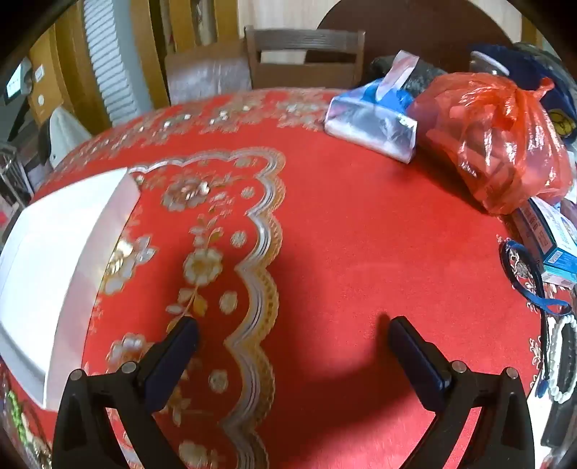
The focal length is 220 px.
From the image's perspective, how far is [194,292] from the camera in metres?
0.125

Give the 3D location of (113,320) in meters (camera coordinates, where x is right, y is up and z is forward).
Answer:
(-0.121, -0.044, 0.111)

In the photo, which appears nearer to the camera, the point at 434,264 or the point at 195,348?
the point at 195,348

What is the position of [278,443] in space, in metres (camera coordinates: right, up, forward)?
(-0.006, -0.091, 0.080)

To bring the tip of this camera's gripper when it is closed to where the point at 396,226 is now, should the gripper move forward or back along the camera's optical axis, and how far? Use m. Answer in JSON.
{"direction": "forward", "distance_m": 0.022}

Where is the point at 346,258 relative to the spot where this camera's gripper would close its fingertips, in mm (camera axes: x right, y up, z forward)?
(34, 35, 7)

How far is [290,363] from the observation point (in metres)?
0.103

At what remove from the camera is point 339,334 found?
0.111m

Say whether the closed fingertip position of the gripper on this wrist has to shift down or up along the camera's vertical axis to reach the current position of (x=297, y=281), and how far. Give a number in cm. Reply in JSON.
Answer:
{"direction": "up", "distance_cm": 2.2}

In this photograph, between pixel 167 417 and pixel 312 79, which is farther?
pixel 312 79

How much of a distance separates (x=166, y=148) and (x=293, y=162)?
173 millimetres

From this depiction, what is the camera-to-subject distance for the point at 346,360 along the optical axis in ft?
0.339

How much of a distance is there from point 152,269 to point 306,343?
4.43 inches

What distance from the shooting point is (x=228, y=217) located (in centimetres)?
15.6

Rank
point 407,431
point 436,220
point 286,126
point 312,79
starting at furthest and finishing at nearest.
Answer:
point 312,79, point 286,126, point 436,220, point 407,431

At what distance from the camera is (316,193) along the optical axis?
6.65 inches

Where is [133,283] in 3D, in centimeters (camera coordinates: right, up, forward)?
(-11.0, -1.9, 12.7)

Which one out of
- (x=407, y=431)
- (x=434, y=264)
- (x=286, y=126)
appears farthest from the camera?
(x=286, y=126)

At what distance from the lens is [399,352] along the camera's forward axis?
92 millimetres

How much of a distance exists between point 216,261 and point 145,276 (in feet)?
0.179

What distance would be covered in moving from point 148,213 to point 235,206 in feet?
0.272

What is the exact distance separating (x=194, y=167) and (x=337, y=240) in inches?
6.16

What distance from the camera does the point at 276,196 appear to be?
0.167 m

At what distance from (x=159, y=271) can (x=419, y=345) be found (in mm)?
156

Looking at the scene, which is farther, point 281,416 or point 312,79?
point 312,79

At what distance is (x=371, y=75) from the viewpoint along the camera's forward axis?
0.451 metres

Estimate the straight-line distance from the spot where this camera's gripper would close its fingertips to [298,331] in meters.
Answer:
0.017
